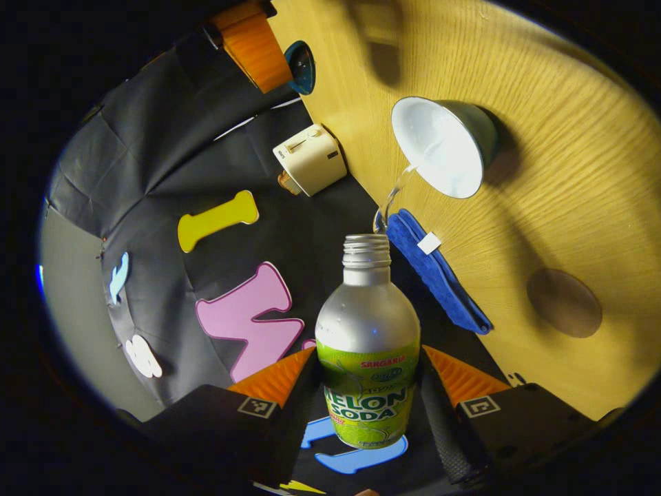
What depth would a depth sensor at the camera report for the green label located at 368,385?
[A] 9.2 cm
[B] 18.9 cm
A
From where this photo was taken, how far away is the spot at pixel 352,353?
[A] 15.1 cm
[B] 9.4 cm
B
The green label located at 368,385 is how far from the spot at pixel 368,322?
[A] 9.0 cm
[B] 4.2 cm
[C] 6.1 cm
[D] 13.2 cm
B
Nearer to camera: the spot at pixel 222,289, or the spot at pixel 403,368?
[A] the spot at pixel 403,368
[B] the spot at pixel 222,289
A
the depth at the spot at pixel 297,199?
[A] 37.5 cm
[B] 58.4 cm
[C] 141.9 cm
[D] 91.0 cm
B
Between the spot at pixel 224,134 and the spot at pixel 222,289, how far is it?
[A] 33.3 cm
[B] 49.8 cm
B
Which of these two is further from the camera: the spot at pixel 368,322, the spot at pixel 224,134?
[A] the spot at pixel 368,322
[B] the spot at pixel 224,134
B
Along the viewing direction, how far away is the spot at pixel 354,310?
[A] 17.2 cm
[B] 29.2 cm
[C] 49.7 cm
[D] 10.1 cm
D
